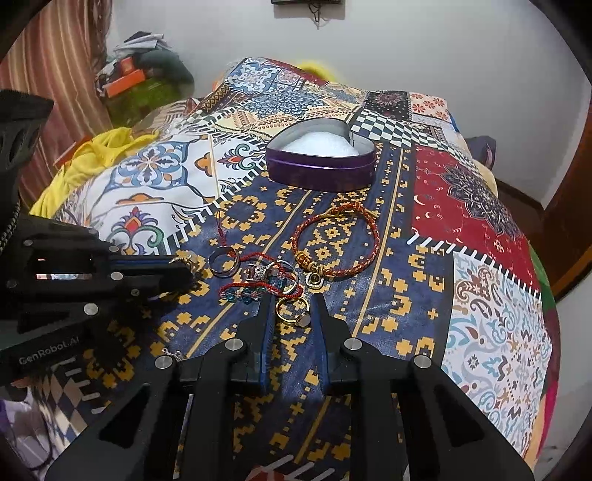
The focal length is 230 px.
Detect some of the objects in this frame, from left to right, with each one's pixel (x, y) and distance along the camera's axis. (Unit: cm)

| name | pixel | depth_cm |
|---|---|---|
| silver ring | [219, 251] | 15.6 |
| yellow cloth | [312, 67] | 107.5 |

